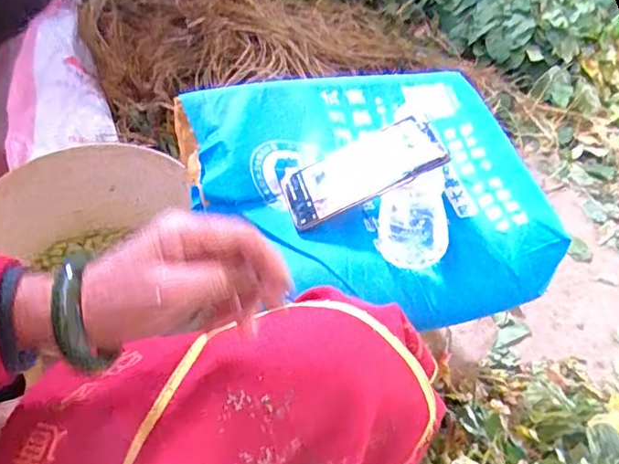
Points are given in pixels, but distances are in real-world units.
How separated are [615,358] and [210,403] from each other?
0.790 metres

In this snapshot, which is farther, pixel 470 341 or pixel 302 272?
pixel 470 341

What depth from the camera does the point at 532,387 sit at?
2.813ft

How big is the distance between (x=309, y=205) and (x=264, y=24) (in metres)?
0.796

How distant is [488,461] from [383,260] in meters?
0.318

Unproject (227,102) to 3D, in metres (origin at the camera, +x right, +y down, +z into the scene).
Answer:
(-0.090, -0.141, 0.619)

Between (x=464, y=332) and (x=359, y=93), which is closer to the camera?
(x=359, y=93)

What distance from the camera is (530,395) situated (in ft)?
2.797

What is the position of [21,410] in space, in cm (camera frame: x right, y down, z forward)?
(-18.9, 11.7, 37.0)

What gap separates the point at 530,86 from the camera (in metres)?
1.282

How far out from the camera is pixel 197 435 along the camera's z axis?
352mm

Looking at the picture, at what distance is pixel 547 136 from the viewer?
1.226 meters

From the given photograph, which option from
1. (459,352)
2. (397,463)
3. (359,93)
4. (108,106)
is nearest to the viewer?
(397,463)

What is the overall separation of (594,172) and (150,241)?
1.109 m

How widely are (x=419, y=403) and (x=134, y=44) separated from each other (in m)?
1.062

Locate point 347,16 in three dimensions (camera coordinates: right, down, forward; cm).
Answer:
(9.4, -52.9, 139.6)

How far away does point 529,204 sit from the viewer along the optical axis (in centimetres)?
57.8

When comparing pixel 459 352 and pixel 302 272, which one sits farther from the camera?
pixel 459 352

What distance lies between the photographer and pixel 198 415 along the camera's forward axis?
1.154 feet

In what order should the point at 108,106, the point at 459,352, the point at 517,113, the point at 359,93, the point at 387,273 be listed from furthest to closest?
the point at 517,113 > the point at 108,106 > the point at 459,352 > the point at 359,93 > the point at 387,273

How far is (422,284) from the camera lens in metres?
0.539

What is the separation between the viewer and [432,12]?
1.397 metres

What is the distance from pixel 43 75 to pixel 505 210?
2.698ft
